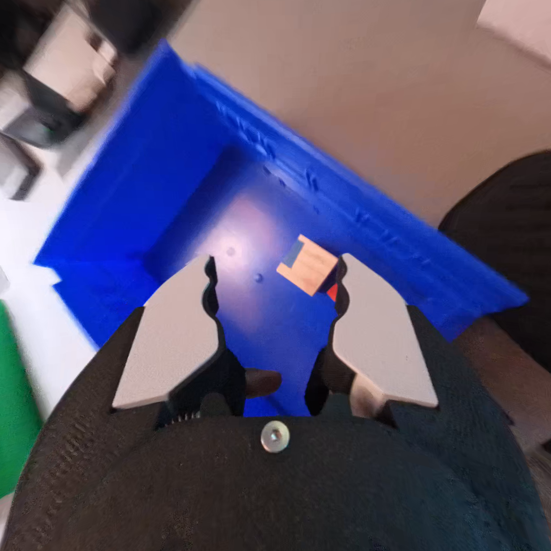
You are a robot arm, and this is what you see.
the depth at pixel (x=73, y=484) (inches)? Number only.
1.8

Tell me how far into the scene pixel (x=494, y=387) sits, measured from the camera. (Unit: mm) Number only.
198

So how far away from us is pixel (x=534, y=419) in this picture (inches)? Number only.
7.5

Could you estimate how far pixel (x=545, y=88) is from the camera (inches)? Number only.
7.5

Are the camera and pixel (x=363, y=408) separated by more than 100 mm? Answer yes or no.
no

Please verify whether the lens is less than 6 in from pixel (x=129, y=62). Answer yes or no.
no

